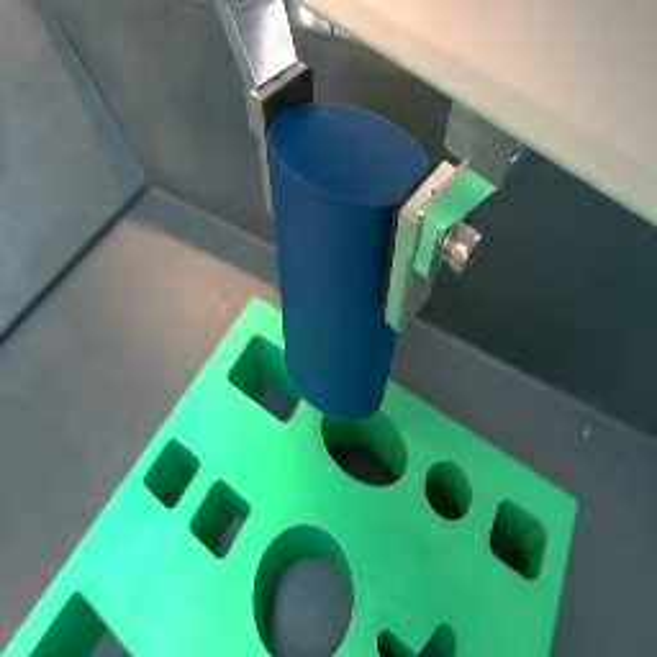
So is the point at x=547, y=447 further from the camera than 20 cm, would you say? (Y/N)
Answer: Y
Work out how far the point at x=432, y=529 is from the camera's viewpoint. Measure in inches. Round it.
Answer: 9
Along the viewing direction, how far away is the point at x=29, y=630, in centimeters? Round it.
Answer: 21
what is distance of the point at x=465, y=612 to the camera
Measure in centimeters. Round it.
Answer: 20
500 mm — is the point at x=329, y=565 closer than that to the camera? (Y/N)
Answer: Y
